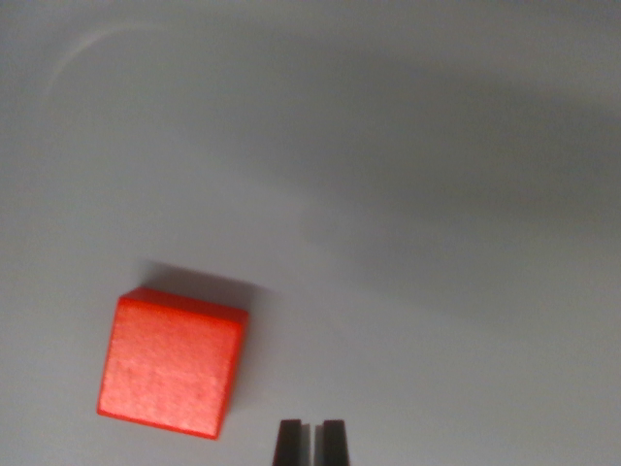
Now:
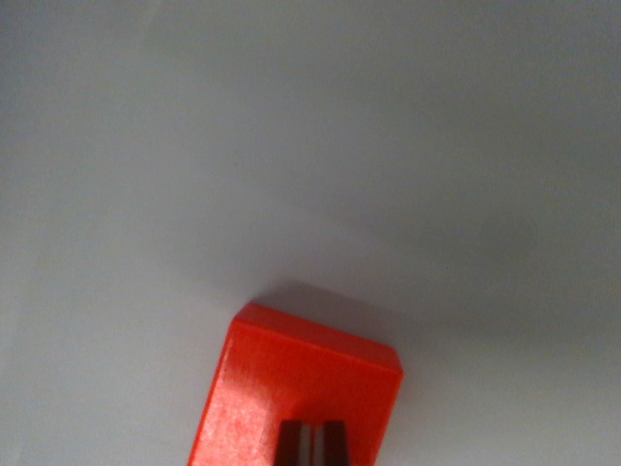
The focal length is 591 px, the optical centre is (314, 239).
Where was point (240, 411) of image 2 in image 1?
[130, 361]
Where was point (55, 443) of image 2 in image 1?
[5, 401]
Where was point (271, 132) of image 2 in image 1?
[146, 162]
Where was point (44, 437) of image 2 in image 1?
out of view
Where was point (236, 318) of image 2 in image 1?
[122, 296]
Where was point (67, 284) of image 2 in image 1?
[5, 283]
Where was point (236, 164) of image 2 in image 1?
[122, 186]
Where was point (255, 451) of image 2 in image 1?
[144, 389]
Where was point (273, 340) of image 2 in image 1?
[148, 309]
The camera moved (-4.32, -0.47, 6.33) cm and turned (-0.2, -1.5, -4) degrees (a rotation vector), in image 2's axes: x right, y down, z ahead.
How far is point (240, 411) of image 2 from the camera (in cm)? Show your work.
Same point in image 1: (130, 361)
Lens distortion: small
Without the rotation = (130, 361) rotated by (0.2, 1.5, 4) degrees = (139, 345)
Parallax in x = 139 − 240 = -101 px
Pixels from centre = 139 − 314 = -175 px
Depth = (focal length × move right − pixels from centre × move ahead) / parallax = (591 × (-4.32) − (-175) × 6.33) / (-101) = (-2553.12 − (-1107.75)) / (-101) = -1445.37 / (-101) = 14.3 cm
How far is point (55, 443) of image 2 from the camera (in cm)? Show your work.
Same point in image 1: (5, 401)
Lens distortion: small
Without the rotation = (5, 401) rotated by (0.2, 1.5, 4) degrees = (14, 376)
Parallax in y = 376 − 443 = -67 px
Pixels from centre = 376 − 239 = 137 px
Depth = (focal length × move down − pixels from centre × move ahead) / parallax = (591 × (-0.47) − 137 × 6.33) / (-67) = (-277.77 − 867.21) / (-67) = -1144.98 / (-67) = 17.1 cm
